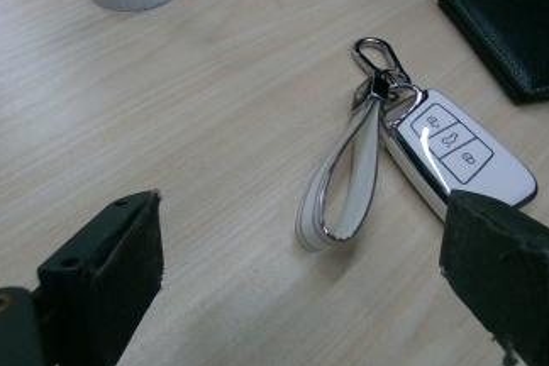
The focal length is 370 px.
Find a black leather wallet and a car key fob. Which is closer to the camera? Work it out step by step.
Black leather wallet: at (546, 27), depth ≈ 20.6 cm
Car key fob: at (448, 155), depth ≈ 15.1 cm
Comparison: 15.1 < 20.6
Closer: car key fob
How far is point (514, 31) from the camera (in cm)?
20.6
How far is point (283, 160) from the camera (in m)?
0.166
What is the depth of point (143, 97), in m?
0.186
